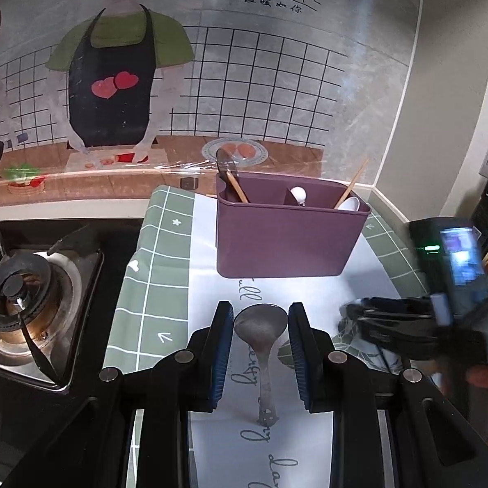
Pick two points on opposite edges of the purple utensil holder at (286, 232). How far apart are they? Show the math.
Real size ≈ 13.5 cm
Edge pixels: (293, 176), (293, 276)
Size in the image = 276 - 176 = 100 px
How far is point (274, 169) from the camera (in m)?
0.46
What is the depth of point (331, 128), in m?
0.43
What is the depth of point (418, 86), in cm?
34.9
